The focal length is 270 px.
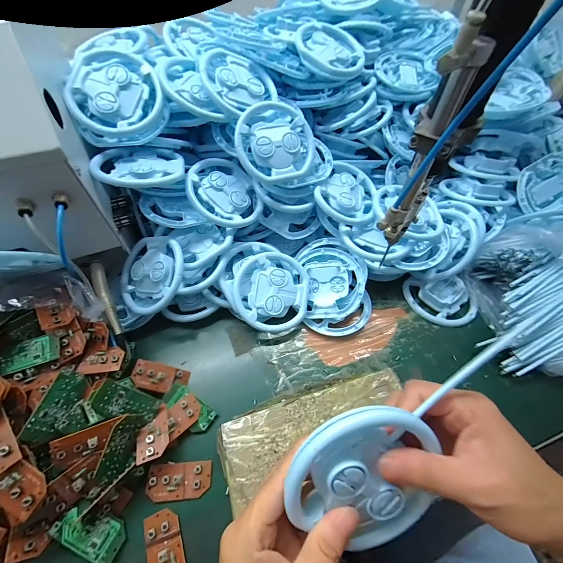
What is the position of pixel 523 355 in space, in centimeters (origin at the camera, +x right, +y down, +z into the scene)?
(29.5, 9.0, 32.3)

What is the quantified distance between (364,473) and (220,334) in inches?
9.58

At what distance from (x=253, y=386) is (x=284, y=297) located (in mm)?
116

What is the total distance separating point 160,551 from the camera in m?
0.230

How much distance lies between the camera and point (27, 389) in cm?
25.7

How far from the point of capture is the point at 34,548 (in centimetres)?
21.6

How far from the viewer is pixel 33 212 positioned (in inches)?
9.81

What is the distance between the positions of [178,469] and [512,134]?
1.979 ft

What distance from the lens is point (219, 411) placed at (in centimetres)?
30.2

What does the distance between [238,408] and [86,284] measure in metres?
0.217

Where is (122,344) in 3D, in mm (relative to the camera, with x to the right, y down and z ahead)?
(-181, 72, 302)

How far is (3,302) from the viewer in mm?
264

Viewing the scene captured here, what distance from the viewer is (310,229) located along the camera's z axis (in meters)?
0.393

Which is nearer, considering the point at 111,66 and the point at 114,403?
the point at 114,403

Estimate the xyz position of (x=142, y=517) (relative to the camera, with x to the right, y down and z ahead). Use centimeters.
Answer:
(-13.0, 22.1, 24.9)

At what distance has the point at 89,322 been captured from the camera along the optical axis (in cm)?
29.8

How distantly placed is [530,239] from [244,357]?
408 mm

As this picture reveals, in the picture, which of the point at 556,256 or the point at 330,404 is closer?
the point at 330,404

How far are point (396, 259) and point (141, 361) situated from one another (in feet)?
1.139

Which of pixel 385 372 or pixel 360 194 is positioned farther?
pixel 360 194

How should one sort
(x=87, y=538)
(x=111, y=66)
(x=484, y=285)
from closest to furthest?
(x=87, y=538) < (x=111, y=66) < (x=484, y=285)

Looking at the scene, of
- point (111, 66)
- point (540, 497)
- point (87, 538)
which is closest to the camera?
point (540, 497)

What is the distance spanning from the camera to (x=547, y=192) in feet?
1.291
